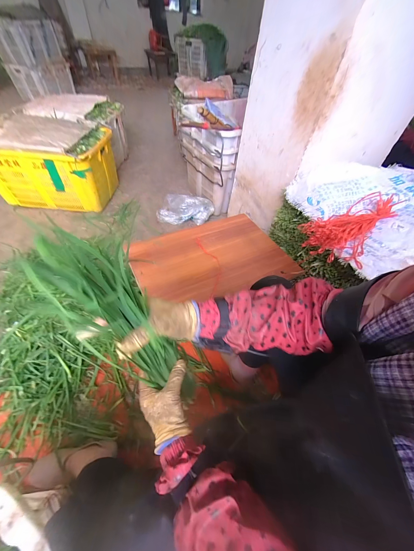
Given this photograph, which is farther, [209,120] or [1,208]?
[1,208]

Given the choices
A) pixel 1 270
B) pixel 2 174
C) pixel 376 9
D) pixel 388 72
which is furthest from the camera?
pixel 2 174

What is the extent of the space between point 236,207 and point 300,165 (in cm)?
47.2

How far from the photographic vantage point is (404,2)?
2.103ft

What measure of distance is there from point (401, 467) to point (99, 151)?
1.665 m

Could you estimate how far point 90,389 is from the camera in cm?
70.6

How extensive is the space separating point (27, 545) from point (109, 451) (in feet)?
1.024

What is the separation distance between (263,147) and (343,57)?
1.243 feet

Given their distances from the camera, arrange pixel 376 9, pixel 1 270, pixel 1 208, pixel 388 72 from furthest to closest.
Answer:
pixel 1 208
pixel 1 270
pixel 388 72
pixel 376 9

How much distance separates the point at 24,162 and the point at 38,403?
128.2 cm

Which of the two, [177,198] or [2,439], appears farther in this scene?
[177,198]

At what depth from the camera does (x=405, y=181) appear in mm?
951

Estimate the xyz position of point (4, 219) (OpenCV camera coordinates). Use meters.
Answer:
(-1.387, -0.386, 1.422)

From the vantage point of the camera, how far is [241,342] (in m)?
0.341

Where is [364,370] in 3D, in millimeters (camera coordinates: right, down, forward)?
(174, 105, 229)

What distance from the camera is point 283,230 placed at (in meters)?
0.944

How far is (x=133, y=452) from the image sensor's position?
62.8 centimetres

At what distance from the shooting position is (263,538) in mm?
213

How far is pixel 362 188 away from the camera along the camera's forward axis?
892mm

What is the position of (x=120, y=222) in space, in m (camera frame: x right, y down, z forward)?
(-0.569, -0.348, 1.372)

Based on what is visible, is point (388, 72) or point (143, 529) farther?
point (388, 72)

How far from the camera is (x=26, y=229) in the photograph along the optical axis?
141.2cm

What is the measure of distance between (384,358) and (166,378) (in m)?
0.300
